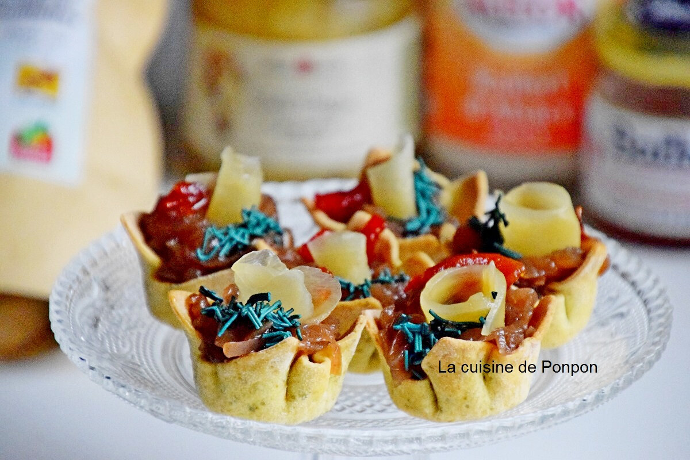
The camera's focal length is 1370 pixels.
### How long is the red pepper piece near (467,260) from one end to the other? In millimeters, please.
33 mm

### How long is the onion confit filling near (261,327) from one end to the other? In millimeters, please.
43 mm

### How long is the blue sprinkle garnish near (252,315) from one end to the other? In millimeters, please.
28 mm

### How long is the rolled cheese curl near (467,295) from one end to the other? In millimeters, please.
23 mm

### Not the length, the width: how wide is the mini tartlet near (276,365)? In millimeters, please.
46 mm

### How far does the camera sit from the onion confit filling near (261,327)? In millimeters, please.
361 mm

